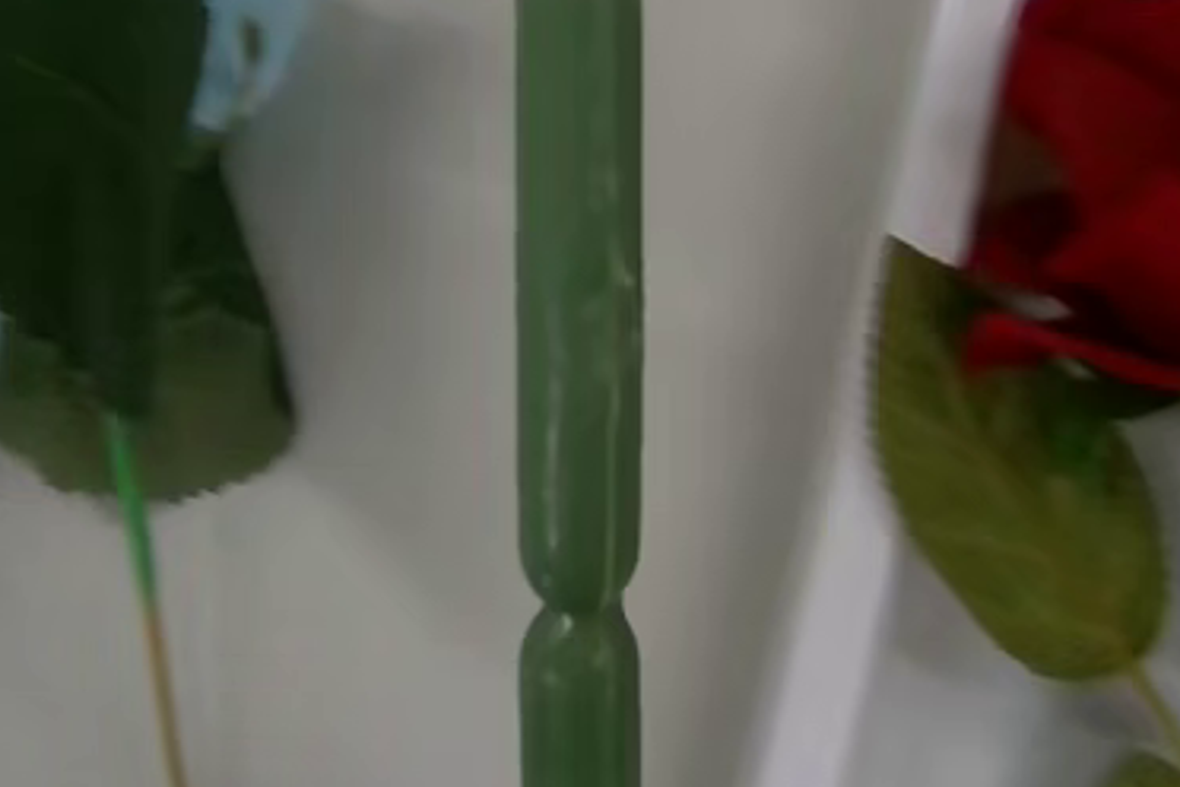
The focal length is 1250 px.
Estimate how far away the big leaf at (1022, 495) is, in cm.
19.3
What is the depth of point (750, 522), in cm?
24.5
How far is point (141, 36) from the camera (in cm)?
20.6
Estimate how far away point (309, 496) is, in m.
0.28
